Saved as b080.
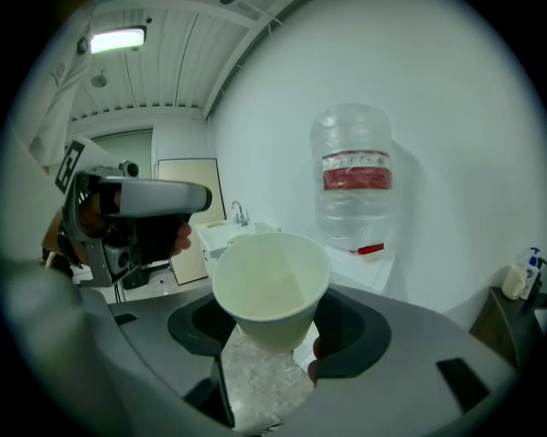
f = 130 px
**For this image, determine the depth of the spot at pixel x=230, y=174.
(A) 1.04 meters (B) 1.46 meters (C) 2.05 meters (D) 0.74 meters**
B

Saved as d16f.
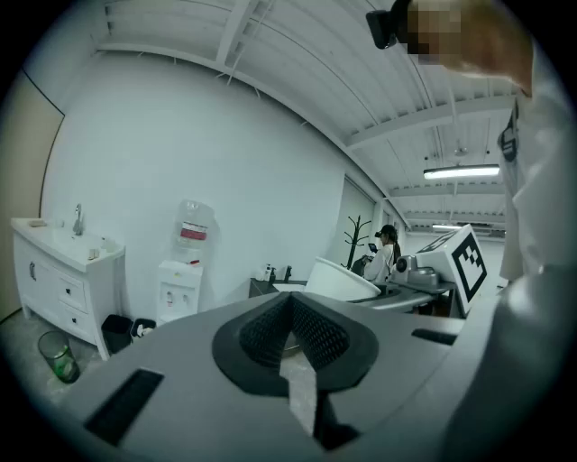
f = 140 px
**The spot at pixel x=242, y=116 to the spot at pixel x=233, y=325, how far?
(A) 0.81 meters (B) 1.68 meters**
B

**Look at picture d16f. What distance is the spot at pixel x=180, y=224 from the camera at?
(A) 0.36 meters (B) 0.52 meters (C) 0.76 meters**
C

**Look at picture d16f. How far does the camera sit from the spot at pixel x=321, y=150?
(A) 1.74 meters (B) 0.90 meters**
A

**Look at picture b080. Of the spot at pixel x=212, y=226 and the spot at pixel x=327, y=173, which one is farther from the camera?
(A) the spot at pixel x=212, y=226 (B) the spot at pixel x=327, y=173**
A

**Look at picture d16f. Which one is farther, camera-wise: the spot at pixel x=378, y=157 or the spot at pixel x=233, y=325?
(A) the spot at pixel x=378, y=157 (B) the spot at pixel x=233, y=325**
A

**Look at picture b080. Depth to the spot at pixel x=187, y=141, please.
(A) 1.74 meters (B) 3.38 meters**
A

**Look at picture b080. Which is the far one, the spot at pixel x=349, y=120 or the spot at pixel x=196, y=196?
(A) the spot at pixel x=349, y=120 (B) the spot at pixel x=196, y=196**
A

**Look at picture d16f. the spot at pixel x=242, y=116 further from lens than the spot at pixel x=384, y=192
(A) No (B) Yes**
A

